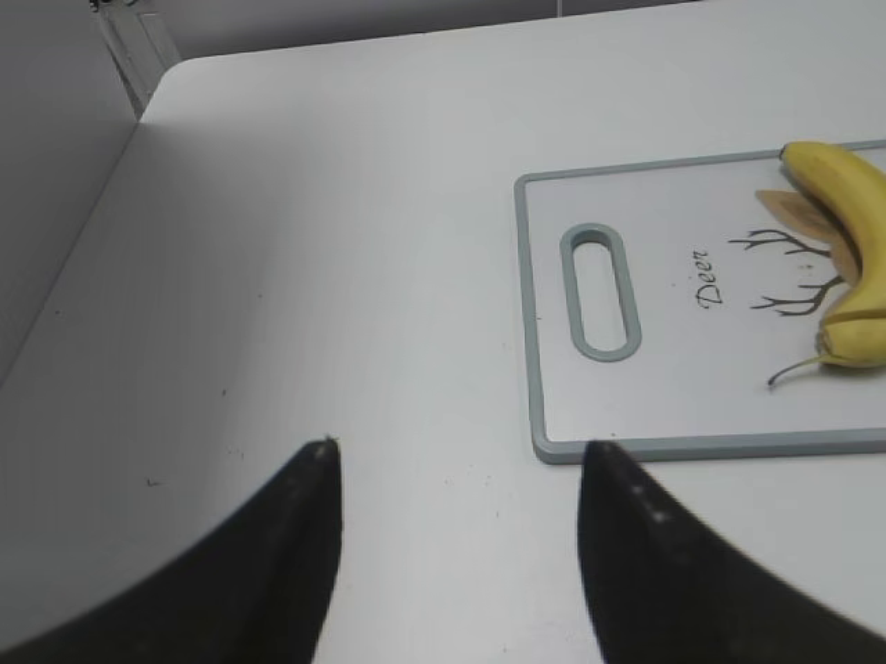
The straight-line distance between the gripper tips and the cutting board located at (672, 293) is 12.6 in.
